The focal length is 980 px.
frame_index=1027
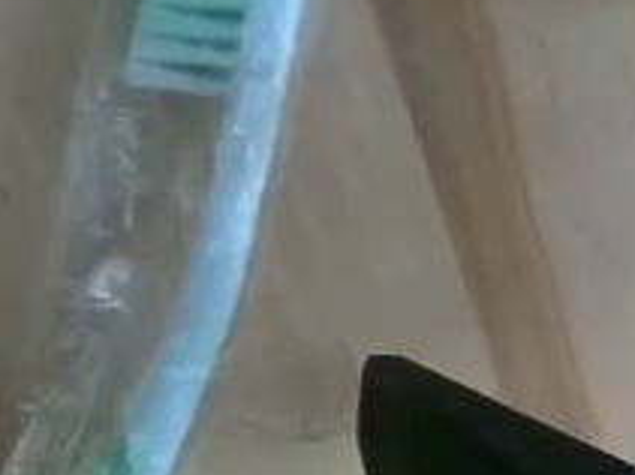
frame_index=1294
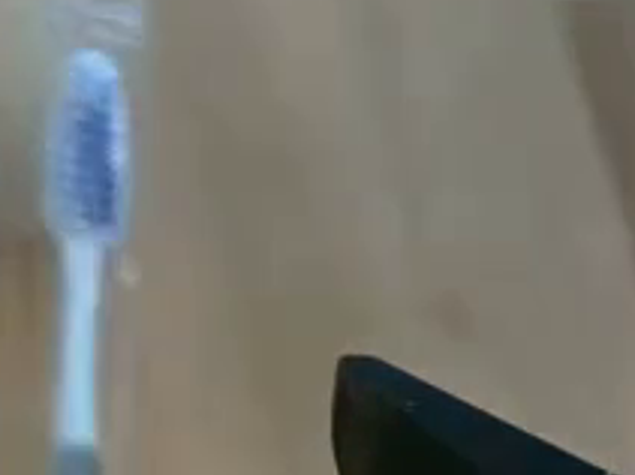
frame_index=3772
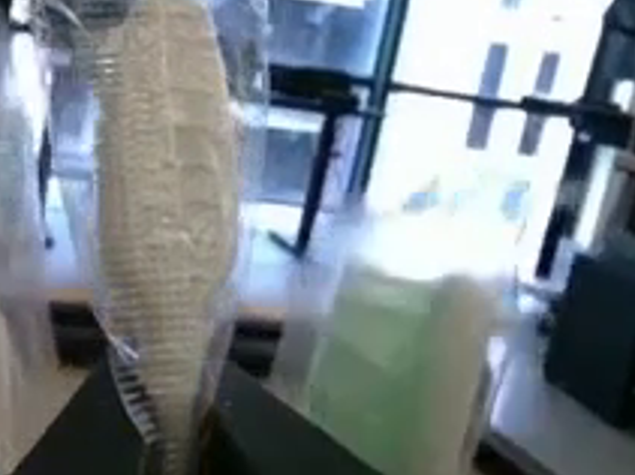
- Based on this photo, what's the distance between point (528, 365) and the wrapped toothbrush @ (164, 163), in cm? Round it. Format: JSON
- {"estimate_cm": 365}
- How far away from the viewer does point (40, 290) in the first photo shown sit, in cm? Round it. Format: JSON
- {"estimate_cm": 10}
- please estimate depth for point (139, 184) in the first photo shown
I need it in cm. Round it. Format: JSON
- {"estimate_cm": 10}
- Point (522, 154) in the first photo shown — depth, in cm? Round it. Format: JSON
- {"estimate_cm": 11}
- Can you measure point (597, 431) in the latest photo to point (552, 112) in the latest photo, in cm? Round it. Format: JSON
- {"estimate_cm": 237}
